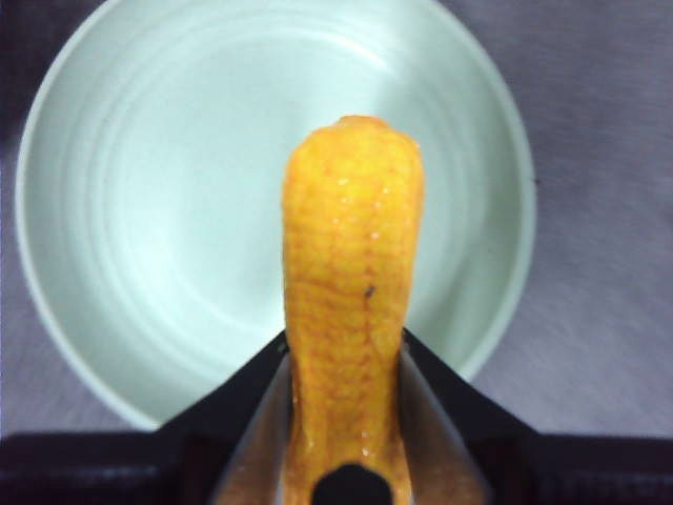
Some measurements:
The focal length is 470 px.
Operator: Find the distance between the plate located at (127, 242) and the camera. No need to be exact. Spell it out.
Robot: Twenty centimetres.
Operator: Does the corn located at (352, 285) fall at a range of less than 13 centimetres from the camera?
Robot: Yes.
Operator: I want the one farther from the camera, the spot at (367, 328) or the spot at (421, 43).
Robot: The spot at (421, 43).
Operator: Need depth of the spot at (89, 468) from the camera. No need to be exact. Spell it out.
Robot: Five centimetres.
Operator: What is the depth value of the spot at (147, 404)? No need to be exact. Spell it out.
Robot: Nineteen centimetres.
